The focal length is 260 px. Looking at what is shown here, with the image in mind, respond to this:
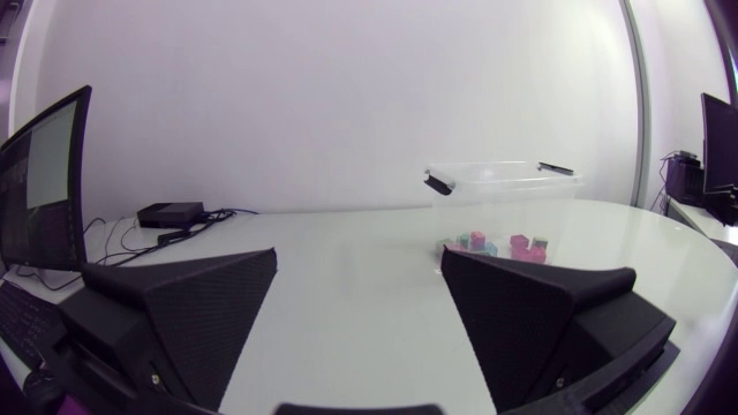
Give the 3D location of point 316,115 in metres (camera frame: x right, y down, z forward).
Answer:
(-0.123, -0.213, 0.746)

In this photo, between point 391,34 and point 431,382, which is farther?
point 391,34

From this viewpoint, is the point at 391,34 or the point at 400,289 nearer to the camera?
the point at 400,289

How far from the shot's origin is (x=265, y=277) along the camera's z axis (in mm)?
93

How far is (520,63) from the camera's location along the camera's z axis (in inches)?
27.50

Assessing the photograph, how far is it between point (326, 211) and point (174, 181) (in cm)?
58.0

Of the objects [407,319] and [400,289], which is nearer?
[407,319]

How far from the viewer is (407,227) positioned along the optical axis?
0.653 meters

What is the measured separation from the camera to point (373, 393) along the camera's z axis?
20.8 cm

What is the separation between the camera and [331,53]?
27.54 inches

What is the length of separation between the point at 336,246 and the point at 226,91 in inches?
23.30

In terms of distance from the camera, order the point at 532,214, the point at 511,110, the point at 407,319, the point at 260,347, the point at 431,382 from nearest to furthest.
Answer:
the point at 431,382, the point at 260,347, the point at 407,319, the point at 532,214, the point at 511,110

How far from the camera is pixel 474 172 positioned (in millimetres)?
510

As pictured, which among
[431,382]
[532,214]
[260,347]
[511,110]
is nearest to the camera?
[431,382]

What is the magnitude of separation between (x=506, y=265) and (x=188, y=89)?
964 millimetres

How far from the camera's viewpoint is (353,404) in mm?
195

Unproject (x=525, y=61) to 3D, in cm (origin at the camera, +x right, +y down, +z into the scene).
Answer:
(58.1, -43.9, 69.6)

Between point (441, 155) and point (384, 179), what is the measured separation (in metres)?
0.193

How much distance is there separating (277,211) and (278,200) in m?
0.039

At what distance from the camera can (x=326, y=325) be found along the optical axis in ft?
1.052

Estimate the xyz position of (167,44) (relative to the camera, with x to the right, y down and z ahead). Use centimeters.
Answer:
(-69.7, -52.7, 65.9)

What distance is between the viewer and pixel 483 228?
1.197 feet

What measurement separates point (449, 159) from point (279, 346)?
0.698 m
